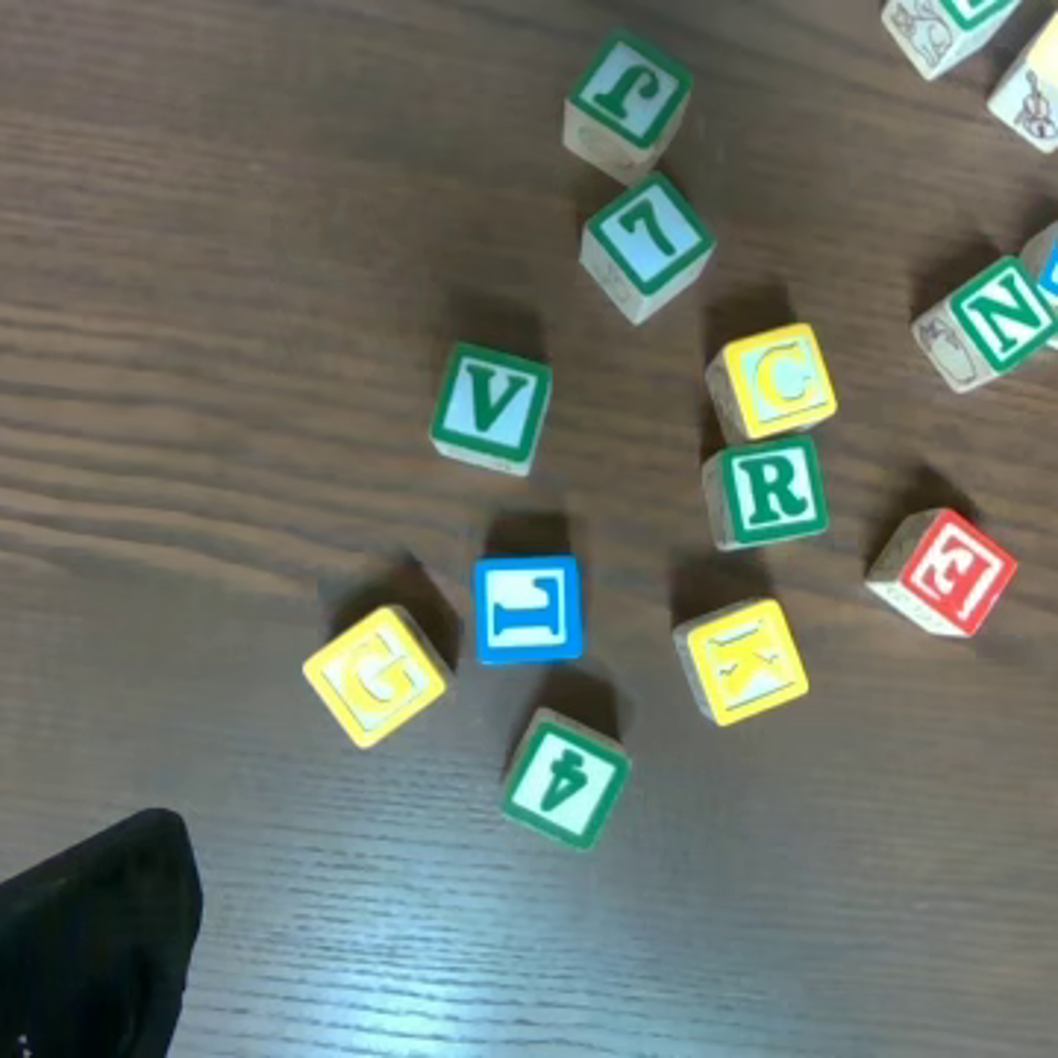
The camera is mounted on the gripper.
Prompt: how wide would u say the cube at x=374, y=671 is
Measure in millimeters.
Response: Approximately 33 mm

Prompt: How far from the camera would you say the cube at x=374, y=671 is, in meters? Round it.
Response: Approximately 0.27 m

